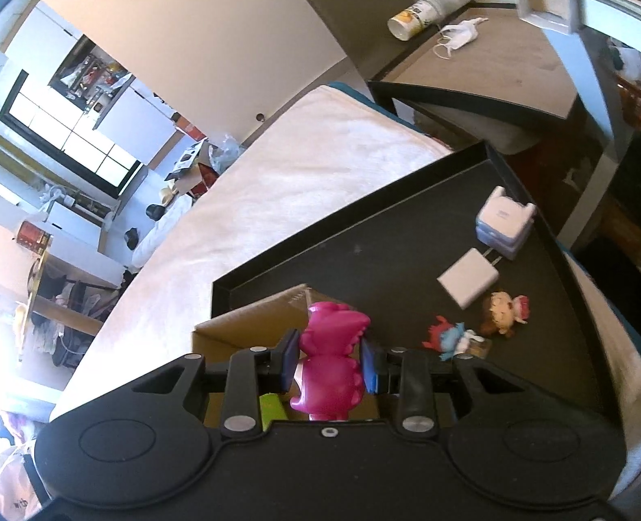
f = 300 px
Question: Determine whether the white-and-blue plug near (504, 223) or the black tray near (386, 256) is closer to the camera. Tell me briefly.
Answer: That would be the white-and-blue plug.

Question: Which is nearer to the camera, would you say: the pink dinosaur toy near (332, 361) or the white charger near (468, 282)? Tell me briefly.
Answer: The pink dinosaur toy, by the look of it.

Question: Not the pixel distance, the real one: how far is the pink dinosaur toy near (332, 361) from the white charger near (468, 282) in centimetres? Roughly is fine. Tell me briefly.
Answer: The distance is about 17 centimeters.

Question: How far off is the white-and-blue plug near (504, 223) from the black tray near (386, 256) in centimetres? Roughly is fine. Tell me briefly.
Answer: Around 13 centimeters.

